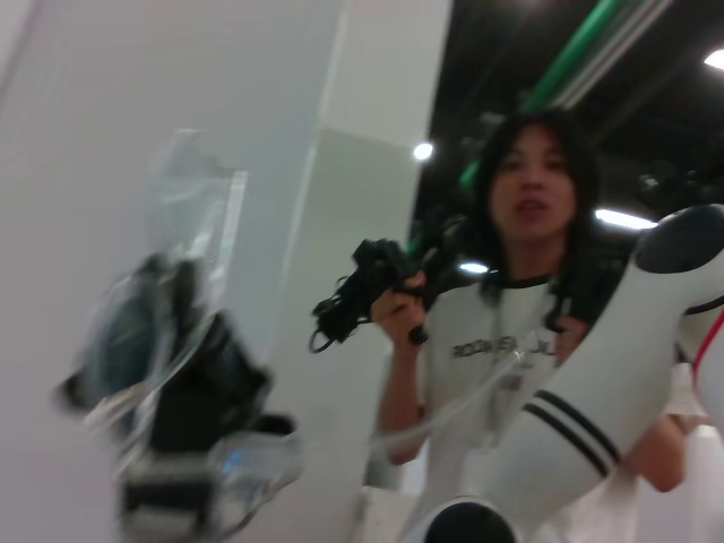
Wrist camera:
the person at <527, 294> depth value = 1.15 metres
the spot at <356, 169> depth from viewpoint = 1.94 metres
closer to camera (the spot at <378, 37> vs the spot at <94, 292>) = the spot at <94, 292>
depth to the spot at <444, 131> = 4.59 metres
the spot at <513, 70> distance to camera = 4.15 metres
the spot at <51, 236> observed depth = 0.80 metres
lens-to-spot at <103, 464> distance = 0.75 metres
